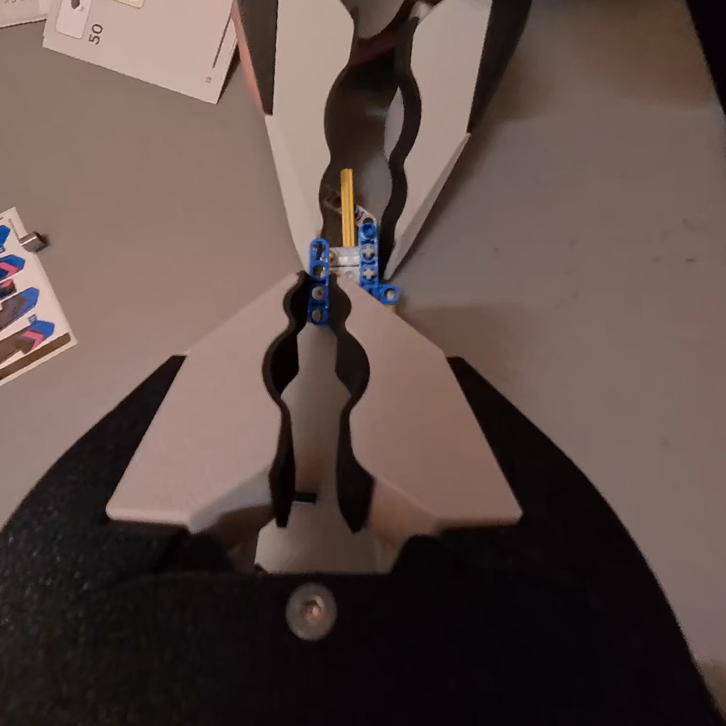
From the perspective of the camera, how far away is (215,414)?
80 millimetres

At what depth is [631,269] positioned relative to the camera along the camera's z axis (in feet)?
0.677

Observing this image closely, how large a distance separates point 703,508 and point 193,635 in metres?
0.214

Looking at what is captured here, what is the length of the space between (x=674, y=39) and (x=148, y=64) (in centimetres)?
27.7

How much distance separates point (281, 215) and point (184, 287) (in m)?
0.058

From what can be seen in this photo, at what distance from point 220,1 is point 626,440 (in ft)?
0.924

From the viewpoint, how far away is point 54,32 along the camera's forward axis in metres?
0.190

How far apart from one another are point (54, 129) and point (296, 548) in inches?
9.20

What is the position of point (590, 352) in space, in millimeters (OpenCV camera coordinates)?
(97, -6, 199)

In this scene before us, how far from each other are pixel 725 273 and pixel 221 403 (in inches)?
9.29

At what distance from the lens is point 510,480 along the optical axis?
0.248ft

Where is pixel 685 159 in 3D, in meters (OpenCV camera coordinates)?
(0.154, -0.102, 0.216)

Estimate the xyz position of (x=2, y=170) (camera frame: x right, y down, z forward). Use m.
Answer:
(-0.182, -0.097, 0.181)

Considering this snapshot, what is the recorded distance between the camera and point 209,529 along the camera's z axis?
0.064 m

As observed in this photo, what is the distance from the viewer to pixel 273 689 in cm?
4.7

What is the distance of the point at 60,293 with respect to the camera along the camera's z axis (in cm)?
17.8

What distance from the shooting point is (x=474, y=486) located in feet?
0.242

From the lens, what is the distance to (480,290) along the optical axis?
0.198 m
